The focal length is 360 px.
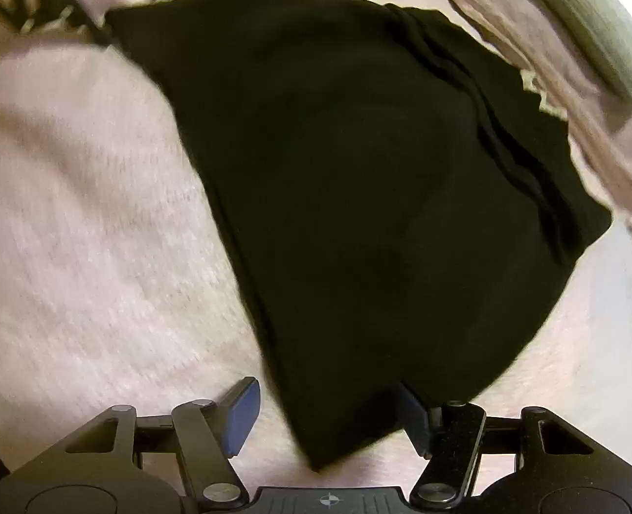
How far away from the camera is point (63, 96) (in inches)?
6.77

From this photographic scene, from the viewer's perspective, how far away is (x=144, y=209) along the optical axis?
0.17 m

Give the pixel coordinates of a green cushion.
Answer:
(599,24)

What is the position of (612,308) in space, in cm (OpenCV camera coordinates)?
(40.4, 5.8, 36.6)

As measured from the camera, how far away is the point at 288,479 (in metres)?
0.15

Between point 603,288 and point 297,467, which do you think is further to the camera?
point 603,288

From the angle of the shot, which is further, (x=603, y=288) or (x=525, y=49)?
(x=525, y=49)

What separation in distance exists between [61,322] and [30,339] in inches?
0.78

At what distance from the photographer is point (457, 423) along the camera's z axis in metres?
0.08

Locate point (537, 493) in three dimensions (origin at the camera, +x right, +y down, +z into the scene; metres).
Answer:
(0.040, 0.041, 0.045)

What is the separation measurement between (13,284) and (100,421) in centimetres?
11.8

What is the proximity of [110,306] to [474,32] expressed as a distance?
0.69 metres

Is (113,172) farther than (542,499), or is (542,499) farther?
(113,172)

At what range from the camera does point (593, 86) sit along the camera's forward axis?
0.51m

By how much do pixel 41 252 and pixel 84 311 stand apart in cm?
4.0

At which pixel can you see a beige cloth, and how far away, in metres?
(589, 122), 0.517 metres

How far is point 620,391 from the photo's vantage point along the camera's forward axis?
0.32 m

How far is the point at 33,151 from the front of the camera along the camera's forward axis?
0.16 m

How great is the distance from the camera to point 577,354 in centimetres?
27.5
